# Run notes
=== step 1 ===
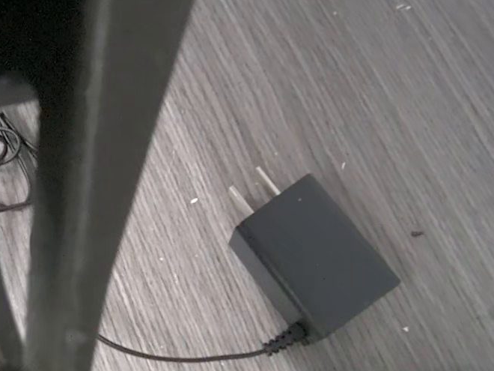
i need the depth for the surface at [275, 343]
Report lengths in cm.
19.5
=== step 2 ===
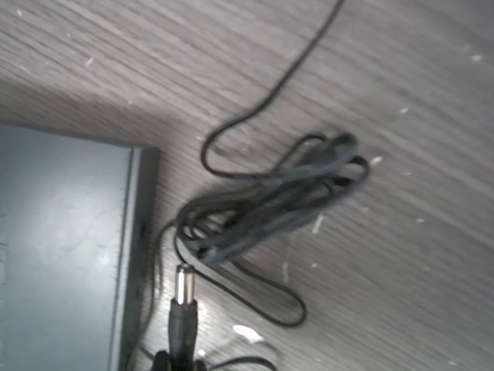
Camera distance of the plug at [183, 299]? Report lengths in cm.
8.2
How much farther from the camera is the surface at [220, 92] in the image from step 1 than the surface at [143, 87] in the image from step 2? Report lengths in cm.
13.4
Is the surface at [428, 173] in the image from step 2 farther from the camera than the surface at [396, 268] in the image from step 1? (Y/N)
N.
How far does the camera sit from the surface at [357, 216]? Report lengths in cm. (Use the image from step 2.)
12.2
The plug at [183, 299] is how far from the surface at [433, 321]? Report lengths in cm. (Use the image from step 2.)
10.2
